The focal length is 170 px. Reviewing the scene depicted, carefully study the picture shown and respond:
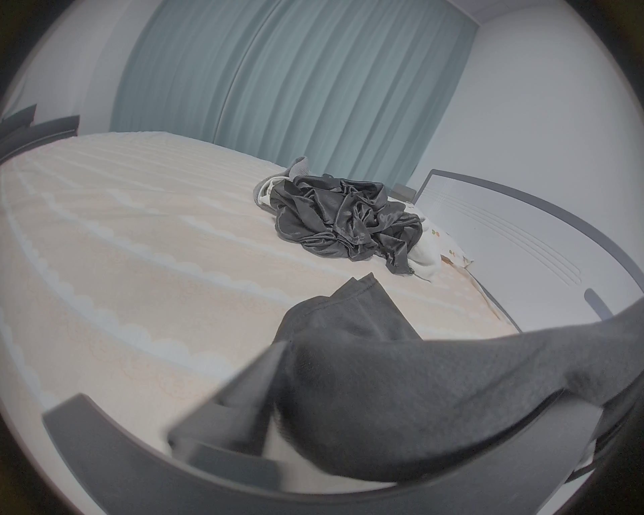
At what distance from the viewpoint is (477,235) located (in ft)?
2.037

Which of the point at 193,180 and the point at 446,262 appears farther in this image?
the point at 446,262

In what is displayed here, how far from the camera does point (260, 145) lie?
1.231 meters

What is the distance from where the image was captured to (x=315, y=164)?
132.8cm

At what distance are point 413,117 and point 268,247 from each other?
1710 mm

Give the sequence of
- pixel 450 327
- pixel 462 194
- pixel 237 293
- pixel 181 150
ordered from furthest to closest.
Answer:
pixel 462 194 → pixel 181 150 → pixel 450 327 → pixel 237 293

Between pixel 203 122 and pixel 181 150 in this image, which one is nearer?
pixel 181 150

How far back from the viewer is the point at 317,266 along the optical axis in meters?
0.238

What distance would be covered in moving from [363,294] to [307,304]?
7.2 cm

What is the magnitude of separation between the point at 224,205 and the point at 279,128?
1.311 m

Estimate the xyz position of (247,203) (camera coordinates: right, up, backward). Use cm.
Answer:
(-14.0, 10.2, -30.9)

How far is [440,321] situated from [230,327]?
1.011 ft

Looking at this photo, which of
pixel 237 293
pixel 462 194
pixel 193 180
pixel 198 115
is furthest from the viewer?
pixel 198 115

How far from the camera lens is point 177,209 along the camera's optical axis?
19.5cm

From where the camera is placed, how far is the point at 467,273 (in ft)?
1.931

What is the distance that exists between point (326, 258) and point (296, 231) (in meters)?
0.061

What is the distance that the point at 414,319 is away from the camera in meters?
0.227

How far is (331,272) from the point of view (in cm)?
24.0

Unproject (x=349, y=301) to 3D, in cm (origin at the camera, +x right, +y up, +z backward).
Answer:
(2.7, -4.3, -16.4)

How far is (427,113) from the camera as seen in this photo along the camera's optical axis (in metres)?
1.086

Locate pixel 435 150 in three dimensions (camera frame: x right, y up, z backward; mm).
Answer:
(919, 857, -1108)

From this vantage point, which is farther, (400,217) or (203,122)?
(203,122)

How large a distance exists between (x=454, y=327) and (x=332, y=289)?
0.798ft
